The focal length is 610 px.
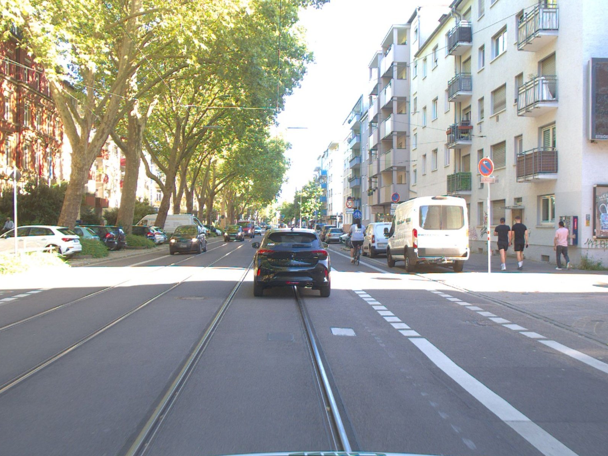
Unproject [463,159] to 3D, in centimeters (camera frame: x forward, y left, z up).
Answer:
(3702, -963, 395)

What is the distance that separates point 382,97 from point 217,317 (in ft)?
157

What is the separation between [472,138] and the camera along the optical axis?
115 ft

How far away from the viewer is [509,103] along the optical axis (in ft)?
96.6

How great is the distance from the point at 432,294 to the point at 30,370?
9.66 meters

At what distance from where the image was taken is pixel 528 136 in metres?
27.2

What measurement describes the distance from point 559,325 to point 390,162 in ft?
138

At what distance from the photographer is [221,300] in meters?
12.7

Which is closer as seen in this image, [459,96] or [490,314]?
[490,314]

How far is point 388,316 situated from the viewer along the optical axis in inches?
429

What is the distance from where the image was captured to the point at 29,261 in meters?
20.8

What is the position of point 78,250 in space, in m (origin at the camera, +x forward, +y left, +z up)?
(25.93, 9.51, -0.92)

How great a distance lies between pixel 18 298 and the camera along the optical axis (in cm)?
1313

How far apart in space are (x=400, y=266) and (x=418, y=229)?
4445 millimetres

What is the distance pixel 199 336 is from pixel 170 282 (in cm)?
811

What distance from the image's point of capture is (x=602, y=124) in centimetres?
2188

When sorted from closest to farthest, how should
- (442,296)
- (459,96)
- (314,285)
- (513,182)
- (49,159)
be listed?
(314,285), (442,296), (513,182), (459,96), (49,159)

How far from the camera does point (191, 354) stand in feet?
24.2

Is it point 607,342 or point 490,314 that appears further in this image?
point 490,314

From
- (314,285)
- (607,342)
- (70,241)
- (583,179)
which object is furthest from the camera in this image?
(70,241)

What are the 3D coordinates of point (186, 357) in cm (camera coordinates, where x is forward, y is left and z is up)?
(721, 138, -144)

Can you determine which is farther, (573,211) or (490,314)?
(573,211)

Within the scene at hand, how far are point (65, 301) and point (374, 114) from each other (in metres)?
50.4
